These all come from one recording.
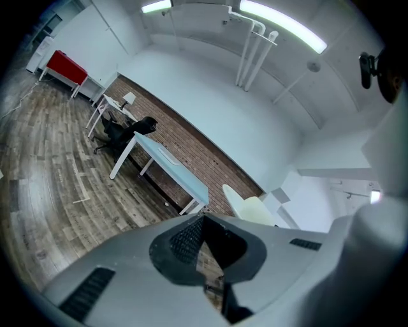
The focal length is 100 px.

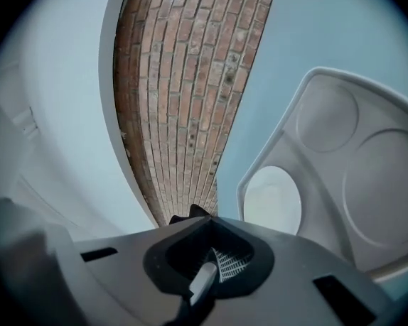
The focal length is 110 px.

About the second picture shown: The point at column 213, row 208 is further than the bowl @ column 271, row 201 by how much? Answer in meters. Approx. 1.06 metres.
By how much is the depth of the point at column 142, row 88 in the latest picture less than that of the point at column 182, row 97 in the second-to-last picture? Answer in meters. 1.27 metres.
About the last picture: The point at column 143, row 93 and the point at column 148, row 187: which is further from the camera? The point at column 148, row 187.
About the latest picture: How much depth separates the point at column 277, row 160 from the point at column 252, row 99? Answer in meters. Approx. 0.19 metres.
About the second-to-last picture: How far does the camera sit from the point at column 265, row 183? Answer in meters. Approx. 1.66 metres.
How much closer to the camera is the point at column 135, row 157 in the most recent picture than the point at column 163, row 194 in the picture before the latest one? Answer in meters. 1.03 metres.
